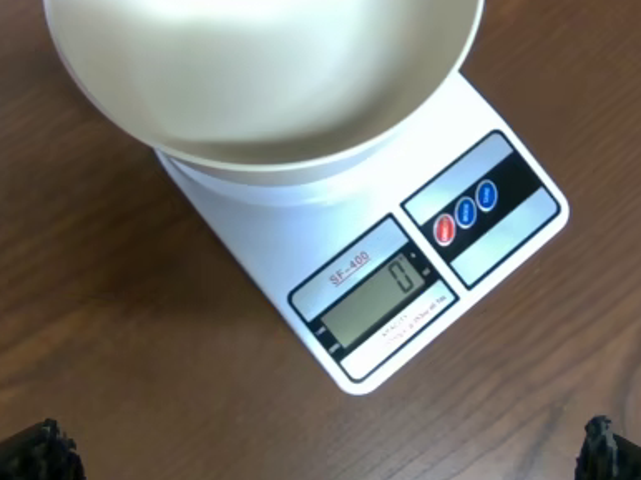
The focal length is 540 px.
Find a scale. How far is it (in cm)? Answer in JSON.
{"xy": [372, 248], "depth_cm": 26.6}
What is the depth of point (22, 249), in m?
0.28
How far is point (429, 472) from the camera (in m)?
0.27
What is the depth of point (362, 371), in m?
0.26
